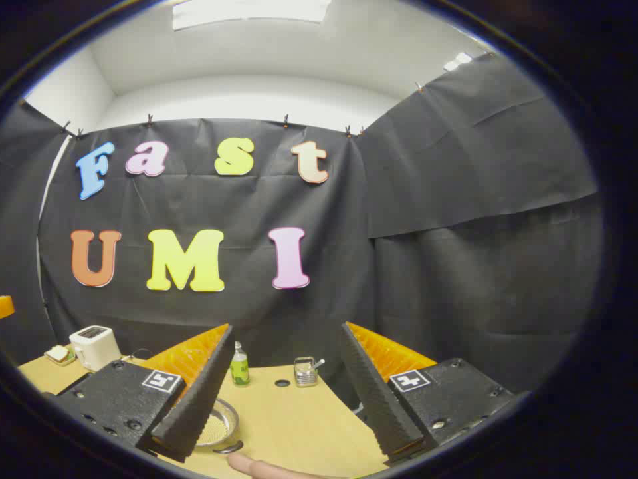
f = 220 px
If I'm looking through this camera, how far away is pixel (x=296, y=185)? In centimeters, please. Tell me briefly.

The distance between the lens and pixel (x=296, y=185) is 112.0 cm.

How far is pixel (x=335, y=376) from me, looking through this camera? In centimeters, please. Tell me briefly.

Relative to the camera, pixel (x=335, y=376) sits at a depth of 92.8 cm.

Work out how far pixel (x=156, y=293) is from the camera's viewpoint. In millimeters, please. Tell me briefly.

The distance between the lens and pixel (x=156, y=293) is 727 mm.

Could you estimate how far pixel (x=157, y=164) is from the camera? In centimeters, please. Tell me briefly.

Pixel (x=157, y=164) is at a depth of 83.2 cm.

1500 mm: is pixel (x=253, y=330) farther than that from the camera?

nope

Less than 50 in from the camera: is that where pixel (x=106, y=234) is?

yep

